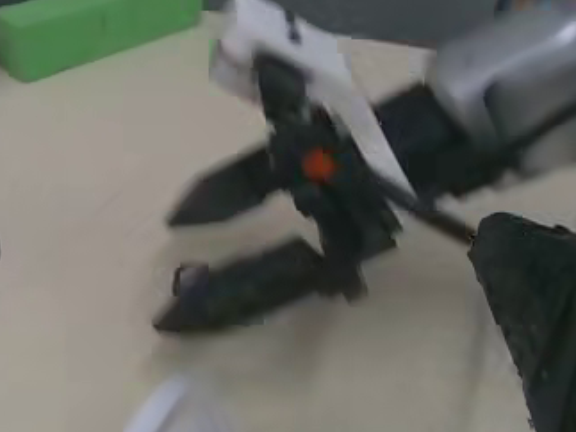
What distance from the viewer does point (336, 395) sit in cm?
30.2

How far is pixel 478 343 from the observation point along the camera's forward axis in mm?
333

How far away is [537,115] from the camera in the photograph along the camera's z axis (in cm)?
26.9

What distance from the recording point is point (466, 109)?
0.27 metres

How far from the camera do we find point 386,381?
1.020 feet

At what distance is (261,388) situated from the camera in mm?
302

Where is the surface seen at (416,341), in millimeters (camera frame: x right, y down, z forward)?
(56, 56, 331)

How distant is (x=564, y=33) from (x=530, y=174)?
0.178ft

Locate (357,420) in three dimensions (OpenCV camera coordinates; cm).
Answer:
(2.7, 8.2, 29.3)

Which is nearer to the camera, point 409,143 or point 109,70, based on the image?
point 409,143

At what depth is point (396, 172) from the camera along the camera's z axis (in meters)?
0.27

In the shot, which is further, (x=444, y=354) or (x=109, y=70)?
(x=109, y=70)

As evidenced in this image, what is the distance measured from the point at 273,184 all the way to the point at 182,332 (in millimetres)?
78

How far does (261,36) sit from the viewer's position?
0.25m

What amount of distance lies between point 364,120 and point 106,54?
1.333ft

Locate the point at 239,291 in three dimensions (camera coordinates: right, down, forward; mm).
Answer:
(-20, 31, 287)

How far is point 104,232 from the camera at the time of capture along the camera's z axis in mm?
385

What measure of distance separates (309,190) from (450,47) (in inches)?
3.09

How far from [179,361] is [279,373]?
4.4cm

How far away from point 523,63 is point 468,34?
0.03 m
